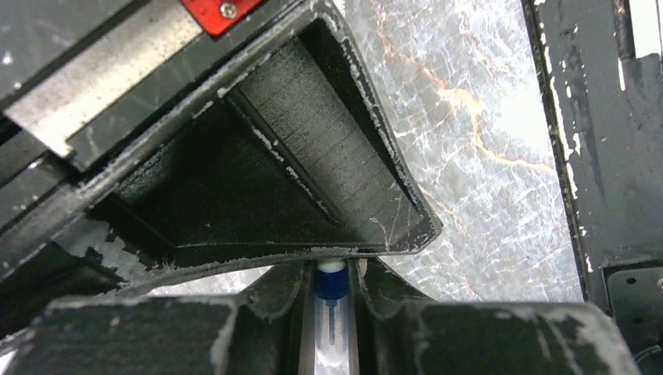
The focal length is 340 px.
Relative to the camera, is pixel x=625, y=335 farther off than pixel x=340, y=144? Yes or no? yes
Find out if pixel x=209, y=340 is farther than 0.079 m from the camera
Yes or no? no
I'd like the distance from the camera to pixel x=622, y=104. Around 0.227 m.
